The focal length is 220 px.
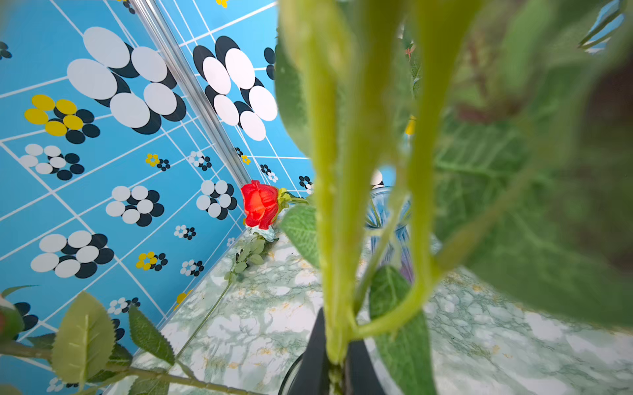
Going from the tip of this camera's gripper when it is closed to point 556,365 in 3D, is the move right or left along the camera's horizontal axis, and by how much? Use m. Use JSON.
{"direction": "right", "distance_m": 0.345}

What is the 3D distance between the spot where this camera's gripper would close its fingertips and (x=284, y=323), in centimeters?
46.3

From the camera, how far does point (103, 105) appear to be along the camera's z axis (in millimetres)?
502

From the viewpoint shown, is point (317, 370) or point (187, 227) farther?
point (187, 227)

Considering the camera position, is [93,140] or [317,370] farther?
[93,140]

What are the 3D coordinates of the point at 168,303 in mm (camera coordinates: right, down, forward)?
(-477, 306, 654)

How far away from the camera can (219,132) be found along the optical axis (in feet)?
2.42

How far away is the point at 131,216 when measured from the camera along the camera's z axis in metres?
0.56

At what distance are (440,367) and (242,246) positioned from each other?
1.998 ft

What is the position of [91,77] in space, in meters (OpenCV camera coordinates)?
(-0.519, -0.235, 0.482)

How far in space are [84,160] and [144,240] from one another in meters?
0.22

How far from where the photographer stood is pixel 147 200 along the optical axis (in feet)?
1.94

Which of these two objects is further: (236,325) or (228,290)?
(228,290)

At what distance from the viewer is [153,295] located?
618 mm

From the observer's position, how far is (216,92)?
0.66 meters

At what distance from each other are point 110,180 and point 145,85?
243mm

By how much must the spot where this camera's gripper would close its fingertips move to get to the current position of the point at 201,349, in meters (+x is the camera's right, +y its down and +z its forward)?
(-0.284, 0.274, 0.395)

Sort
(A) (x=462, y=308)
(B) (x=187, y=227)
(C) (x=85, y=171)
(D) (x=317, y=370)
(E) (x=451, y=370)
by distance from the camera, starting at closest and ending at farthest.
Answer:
(D) (x=317, y=370), (E) (x=451, y=370), (A) (x=462, y=308), (C) (x=85, y=171), (B) (x=187, y=227)

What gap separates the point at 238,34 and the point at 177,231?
1.771 feet

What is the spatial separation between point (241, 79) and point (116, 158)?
0.35 m

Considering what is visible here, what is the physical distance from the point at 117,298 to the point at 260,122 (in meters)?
0.56

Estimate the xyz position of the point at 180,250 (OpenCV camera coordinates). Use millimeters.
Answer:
(-457, 164, 677)

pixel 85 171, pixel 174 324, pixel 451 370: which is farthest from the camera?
pixel 174 324

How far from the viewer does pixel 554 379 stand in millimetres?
325

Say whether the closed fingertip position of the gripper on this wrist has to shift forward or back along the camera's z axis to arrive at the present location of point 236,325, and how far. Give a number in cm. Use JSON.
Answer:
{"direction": "forward", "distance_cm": 41.9}

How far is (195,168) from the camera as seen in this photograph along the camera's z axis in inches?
27.70

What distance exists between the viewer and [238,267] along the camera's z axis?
0.61m
